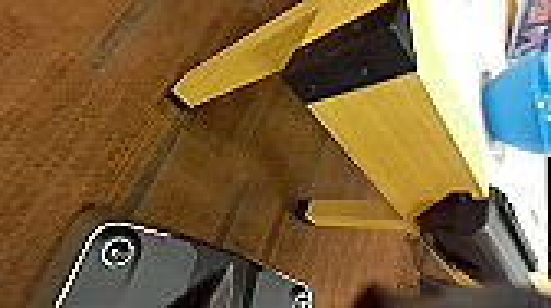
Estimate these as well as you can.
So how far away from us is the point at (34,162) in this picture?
29.0 in or so.
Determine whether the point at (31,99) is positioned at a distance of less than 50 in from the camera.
Yes
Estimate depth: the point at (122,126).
The depth is 34.2 in.
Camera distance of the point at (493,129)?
That's 18.1 in.
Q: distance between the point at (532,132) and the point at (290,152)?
Around 35.8 in, point to point.
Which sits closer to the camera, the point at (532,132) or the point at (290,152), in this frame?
The point at (532,132), by the look of it.
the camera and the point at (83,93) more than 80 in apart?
No
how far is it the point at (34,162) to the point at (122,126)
Estimated: 8.9 in.
